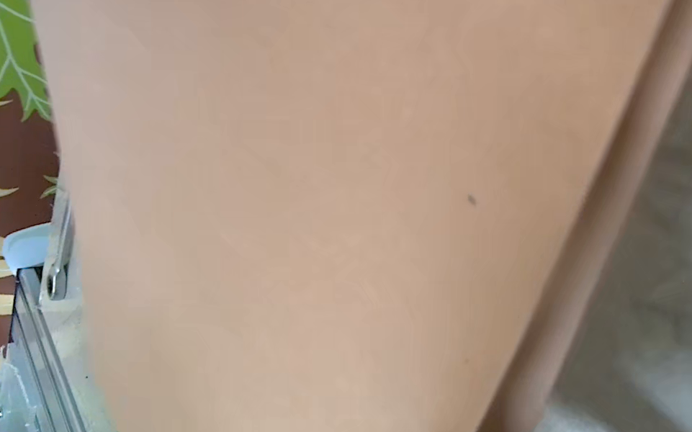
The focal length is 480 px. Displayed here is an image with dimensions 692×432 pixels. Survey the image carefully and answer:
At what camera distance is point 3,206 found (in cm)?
48.8

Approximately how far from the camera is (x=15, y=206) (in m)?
0.493

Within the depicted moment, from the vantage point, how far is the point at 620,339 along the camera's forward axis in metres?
0.104

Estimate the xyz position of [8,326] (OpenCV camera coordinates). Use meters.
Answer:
(-0.324, 0.103, 0.539)

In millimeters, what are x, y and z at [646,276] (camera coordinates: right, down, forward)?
(68, 13, 100)

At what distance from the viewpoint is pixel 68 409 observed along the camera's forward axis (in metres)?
0.409

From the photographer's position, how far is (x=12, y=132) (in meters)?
0.464

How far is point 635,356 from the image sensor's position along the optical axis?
0.101 meters

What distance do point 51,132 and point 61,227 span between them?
10.0 cm

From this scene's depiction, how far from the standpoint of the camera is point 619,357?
0.339ft

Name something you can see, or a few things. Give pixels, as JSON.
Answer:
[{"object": "pinched brown sheet", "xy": [335, 133]}]

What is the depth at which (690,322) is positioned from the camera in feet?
0.305
